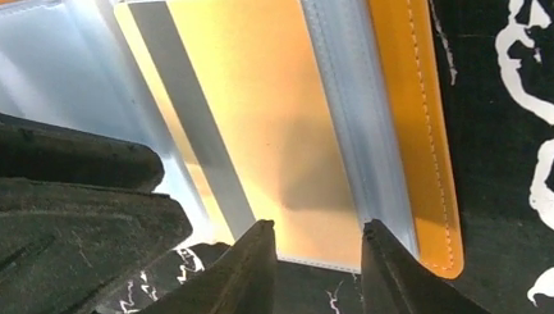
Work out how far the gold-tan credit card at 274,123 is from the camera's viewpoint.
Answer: It's about 0.143 m away.
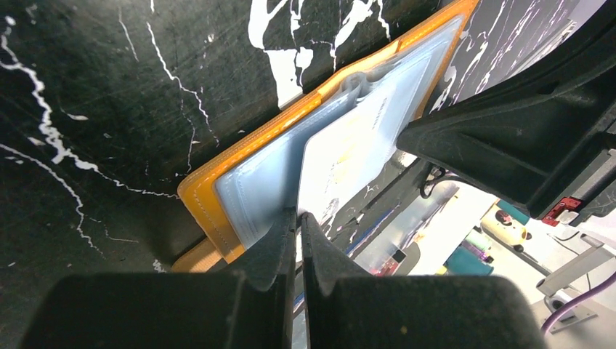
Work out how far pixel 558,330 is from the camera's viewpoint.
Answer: It's about 0.712 m away.
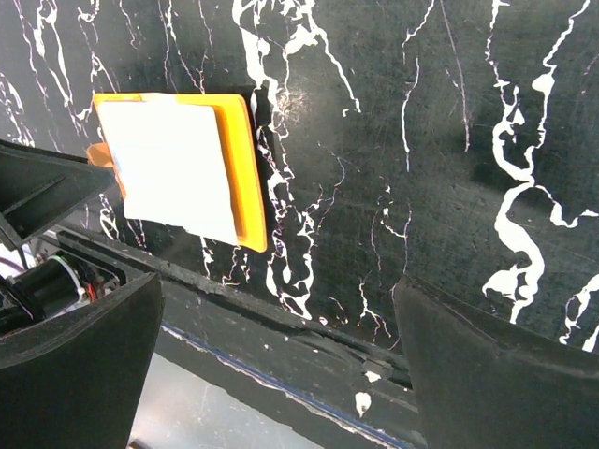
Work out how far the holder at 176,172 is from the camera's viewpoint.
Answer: It's about 0.280 m away.
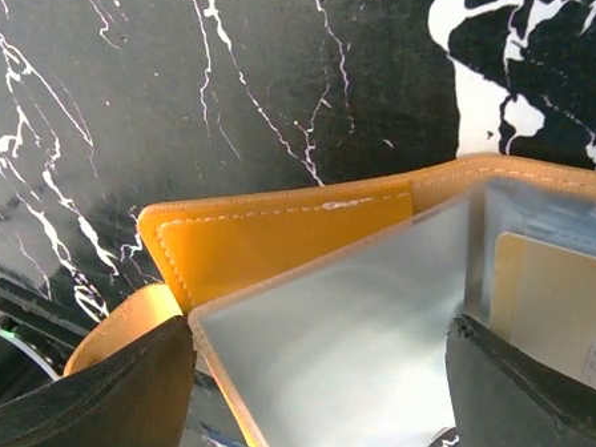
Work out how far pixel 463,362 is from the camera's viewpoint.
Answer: It's about 0.129 m away.
